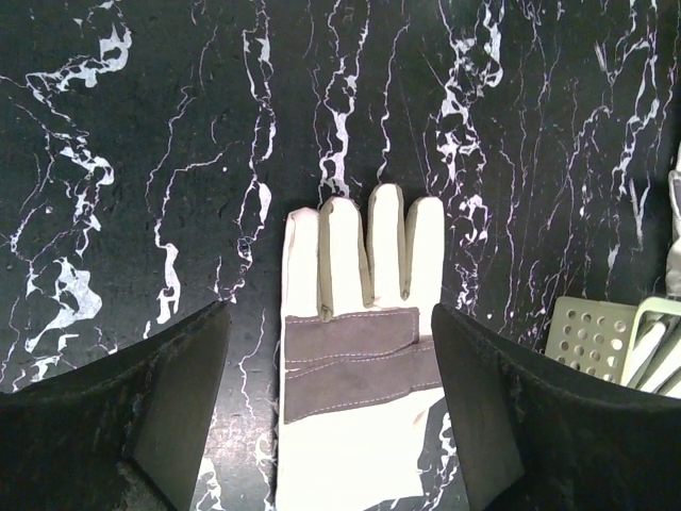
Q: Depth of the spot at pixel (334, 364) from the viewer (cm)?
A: 31.0 cm
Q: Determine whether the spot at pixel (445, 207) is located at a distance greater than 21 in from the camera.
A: nope
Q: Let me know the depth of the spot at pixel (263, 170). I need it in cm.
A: 28.7 cm
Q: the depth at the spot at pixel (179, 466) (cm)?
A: 10.2 cm
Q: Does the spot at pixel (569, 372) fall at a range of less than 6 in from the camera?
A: yep
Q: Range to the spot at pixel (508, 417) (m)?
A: 0.086 m
